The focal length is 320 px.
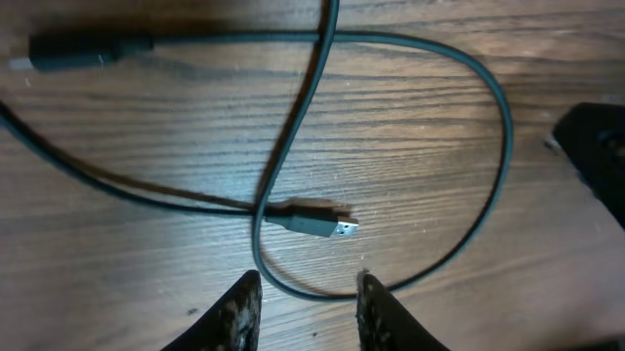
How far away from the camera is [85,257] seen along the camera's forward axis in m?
0.154

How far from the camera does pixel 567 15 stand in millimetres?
138

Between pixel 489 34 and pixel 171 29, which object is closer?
pixel 171 29

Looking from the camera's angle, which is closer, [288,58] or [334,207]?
[288,58]

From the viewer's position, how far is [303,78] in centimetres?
12.9

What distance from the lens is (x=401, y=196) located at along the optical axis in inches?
7.03

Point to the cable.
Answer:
(292, 127)

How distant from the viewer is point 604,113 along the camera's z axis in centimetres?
11.7

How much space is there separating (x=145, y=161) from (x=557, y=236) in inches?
11.13

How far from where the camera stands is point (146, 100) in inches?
4.73

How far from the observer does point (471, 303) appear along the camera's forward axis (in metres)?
0.270

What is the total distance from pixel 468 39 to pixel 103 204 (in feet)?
0.574

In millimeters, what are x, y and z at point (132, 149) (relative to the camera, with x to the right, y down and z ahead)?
(-74, -11, 129)

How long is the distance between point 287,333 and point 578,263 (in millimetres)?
256

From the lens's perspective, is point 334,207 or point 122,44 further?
point 334,207

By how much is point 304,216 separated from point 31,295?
0.473 feet

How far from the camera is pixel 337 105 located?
13.9cm

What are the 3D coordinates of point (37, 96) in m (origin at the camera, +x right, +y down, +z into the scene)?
(-0.098, -0.028, 0.111)
